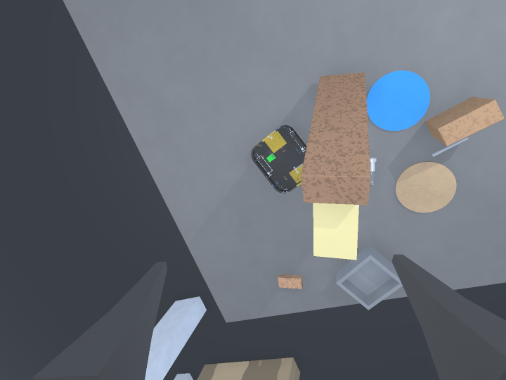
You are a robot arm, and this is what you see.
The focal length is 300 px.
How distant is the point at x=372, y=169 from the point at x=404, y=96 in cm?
13

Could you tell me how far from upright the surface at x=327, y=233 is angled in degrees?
90

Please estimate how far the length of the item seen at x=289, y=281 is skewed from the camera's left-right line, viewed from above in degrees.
8

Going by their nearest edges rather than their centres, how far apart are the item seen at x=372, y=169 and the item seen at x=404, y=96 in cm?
5

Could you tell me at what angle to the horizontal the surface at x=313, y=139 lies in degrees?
66

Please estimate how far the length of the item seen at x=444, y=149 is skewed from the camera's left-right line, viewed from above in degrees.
36

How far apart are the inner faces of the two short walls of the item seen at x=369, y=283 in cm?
8

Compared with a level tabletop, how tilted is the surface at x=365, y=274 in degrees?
0

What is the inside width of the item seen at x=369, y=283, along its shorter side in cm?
7

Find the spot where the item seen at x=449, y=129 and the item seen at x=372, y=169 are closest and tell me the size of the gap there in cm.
9

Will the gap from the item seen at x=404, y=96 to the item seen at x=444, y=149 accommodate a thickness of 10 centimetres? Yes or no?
no

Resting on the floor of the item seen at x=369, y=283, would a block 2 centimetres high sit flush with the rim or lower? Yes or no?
yes

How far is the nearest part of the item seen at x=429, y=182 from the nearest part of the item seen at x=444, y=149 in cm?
1

